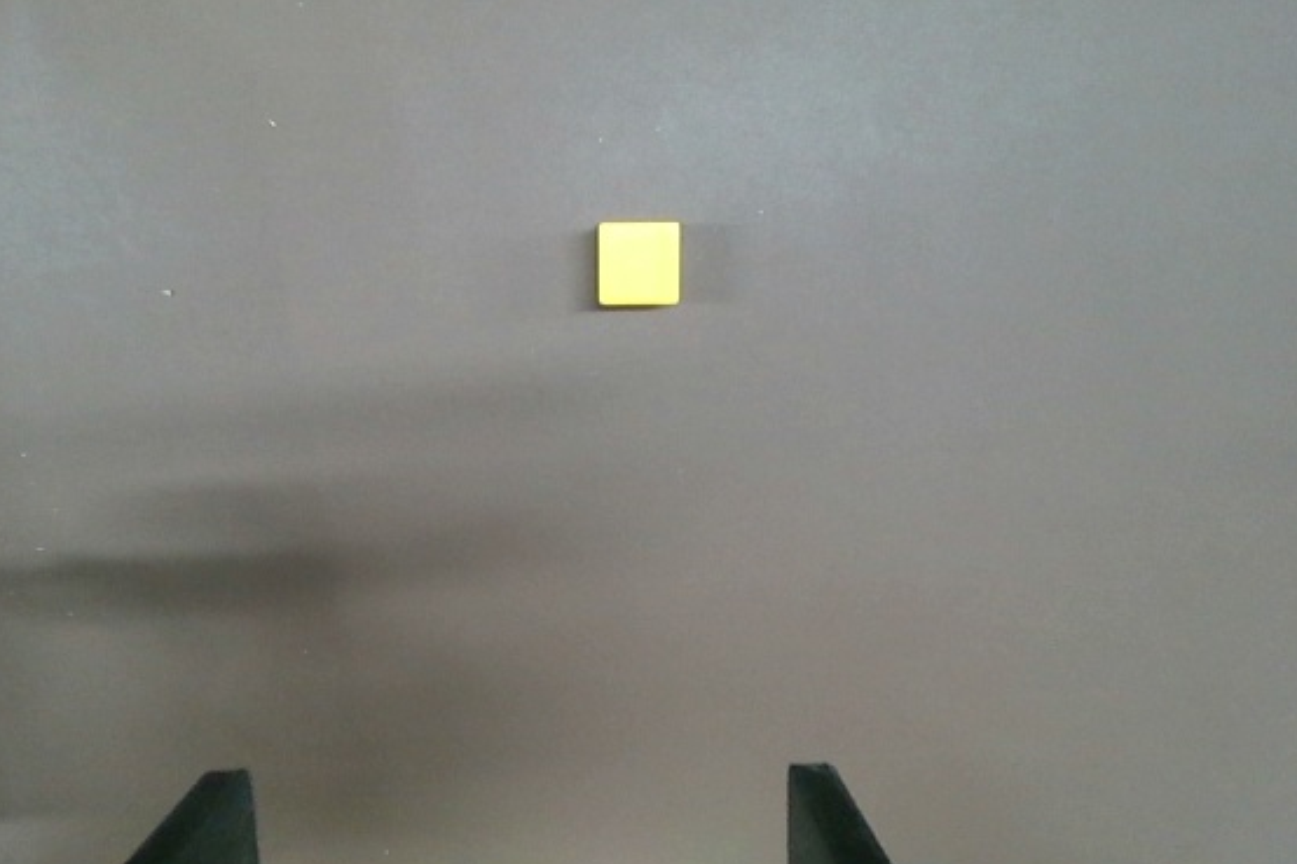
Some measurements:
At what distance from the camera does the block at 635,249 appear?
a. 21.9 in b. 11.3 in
a
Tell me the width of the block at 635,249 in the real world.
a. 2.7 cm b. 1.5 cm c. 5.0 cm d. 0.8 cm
c
